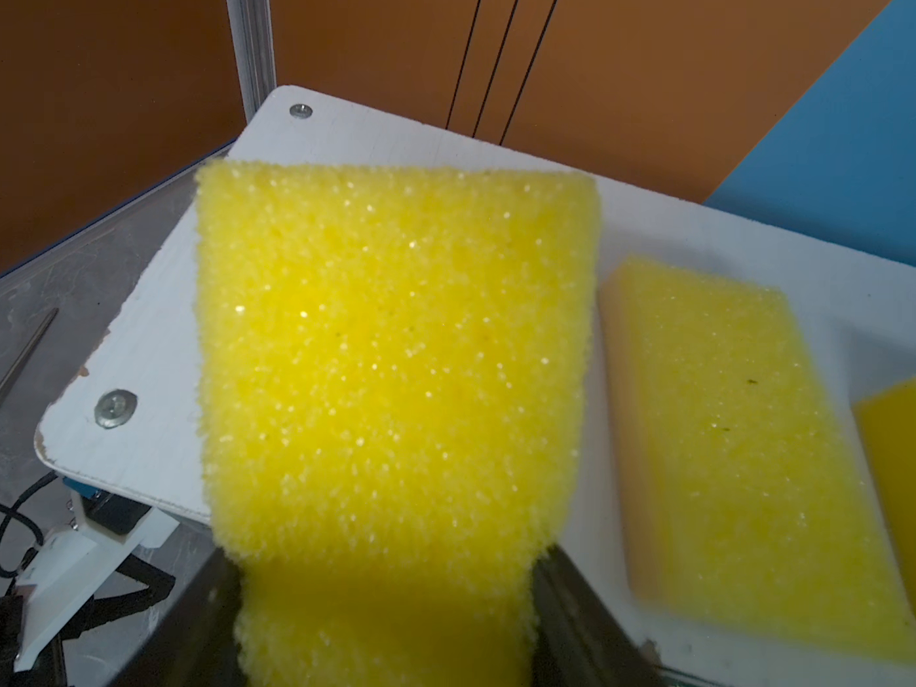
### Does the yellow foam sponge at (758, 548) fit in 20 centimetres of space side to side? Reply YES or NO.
YES

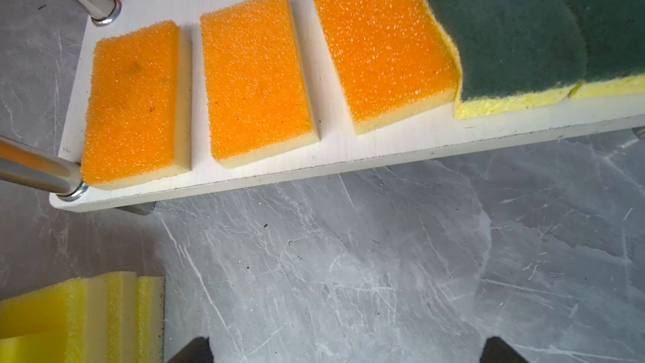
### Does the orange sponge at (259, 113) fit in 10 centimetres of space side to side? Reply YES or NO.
YES

